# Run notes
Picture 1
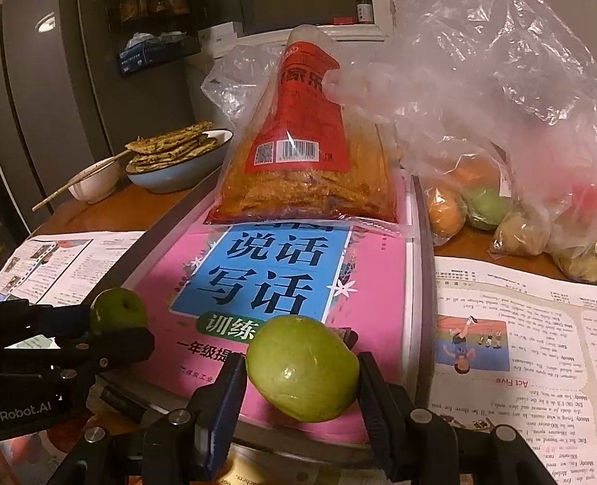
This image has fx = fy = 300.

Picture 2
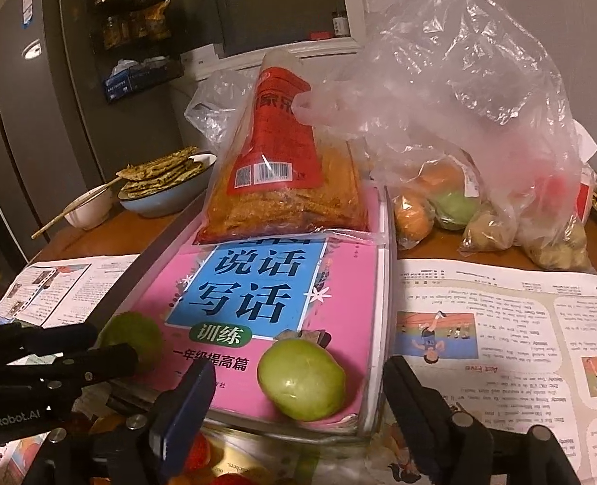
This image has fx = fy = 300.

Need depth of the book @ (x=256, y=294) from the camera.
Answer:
22.9 centimetres
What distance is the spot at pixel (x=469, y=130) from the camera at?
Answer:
19.8 centimetres
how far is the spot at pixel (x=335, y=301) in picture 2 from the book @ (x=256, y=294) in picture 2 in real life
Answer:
6.3 centimetres
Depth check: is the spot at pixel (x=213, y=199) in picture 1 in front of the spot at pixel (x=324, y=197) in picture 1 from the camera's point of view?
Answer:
no
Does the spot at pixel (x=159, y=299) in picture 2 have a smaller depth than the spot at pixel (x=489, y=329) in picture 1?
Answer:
no
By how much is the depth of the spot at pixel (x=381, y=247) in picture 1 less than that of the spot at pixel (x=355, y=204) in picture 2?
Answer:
4.7 centimetres
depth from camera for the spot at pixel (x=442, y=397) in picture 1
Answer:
13.2 centimetres
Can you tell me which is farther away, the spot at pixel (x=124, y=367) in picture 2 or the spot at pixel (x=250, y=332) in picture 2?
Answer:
the spot at pixel (x=250, y=332) in picture 2
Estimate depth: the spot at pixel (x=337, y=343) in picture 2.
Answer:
17.8 centimetres
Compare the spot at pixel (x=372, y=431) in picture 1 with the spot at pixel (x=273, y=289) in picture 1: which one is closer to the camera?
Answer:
the spot at pixel (x=372, y=431) in picture 1
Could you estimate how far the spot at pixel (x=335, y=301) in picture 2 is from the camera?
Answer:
21.0 centimetres
